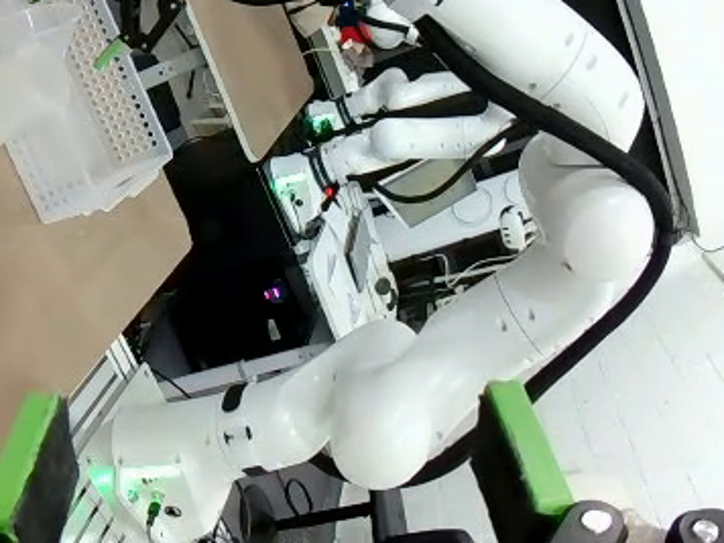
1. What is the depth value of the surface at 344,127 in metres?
2.70
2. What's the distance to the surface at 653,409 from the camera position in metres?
3.52
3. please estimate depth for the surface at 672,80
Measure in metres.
4.39
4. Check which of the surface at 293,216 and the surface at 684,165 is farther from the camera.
surface at 684,165
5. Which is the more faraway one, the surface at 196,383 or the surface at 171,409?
surface at 196,383
